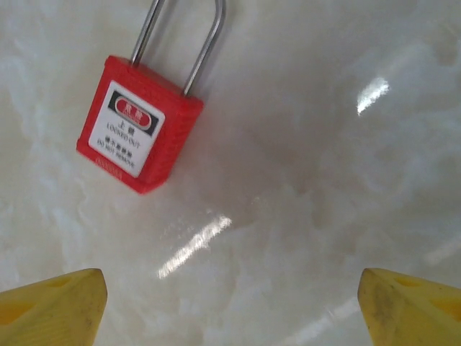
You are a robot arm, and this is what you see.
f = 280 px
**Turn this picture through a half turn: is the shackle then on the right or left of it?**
right

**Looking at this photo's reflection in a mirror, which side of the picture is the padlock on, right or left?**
right

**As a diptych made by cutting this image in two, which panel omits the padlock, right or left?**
right

